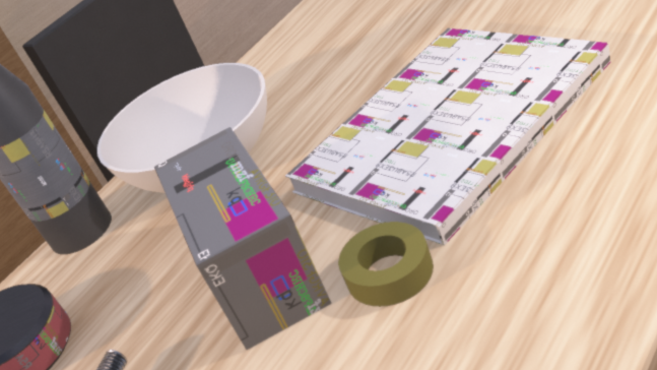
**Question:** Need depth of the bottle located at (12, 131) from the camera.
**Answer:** Depth: 22.3 inches.

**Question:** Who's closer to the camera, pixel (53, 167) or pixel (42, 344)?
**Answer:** Closer: pixel (42, 344)

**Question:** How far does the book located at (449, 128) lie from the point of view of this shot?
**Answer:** About 22.4 inches from the camera.

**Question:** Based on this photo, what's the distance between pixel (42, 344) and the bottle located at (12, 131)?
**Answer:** I'd say 6.6 inches.

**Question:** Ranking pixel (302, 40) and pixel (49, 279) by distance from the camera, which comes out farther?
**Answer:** Pixel (302, 40) sits farther back.

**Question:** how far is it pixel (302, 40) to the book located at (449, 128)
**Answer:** I'd say 11.7 inches.

